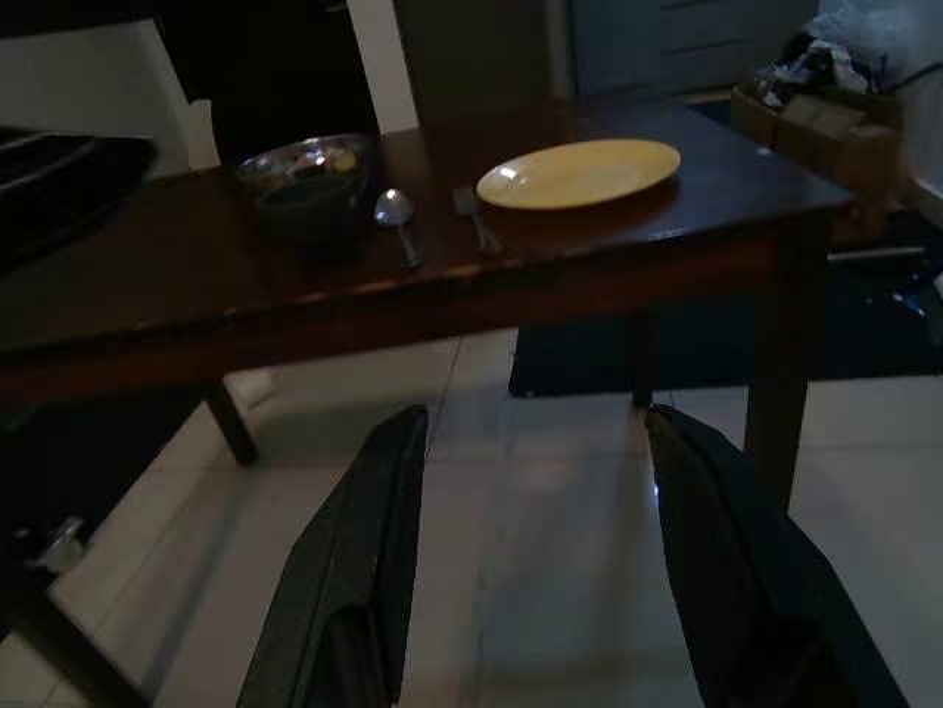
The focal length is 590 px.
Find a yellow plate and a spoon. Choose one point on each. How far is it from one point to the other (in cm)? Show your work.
Yellow plate: at (570, 176), depth ≈ 63.2 cm
Spoon: at (394, 207), depth ≈ 59.8 cm
Offset in the image plane ≈ 18.8 cm
Depth offset = 63.2 - 59.8 = 3.4 cm
Total distance = sqrt(offset in the image plane^2 + depth offset^2) = sqrt(18.8^2 + 3.4^2) = 19.1 cm
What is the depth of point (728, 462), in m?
0.085
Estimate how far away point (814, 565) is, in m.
0.072
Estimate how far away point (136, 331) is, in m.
0.523
